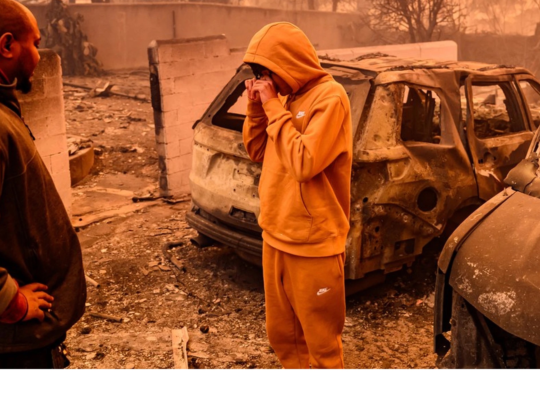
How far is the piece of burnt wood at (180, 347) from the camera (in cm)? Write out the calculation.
Opposite edges: (179, 328), (182, 368)
True size ≈ 20.2 cm
Apparent size = √((182 − 179)² + (368 − 328)²) = 40 px
Focal length ≈ 640 px
Distance from the camera = focal length × true size / apparent size = 640 × 20.2 / 40 = 323.2 cm
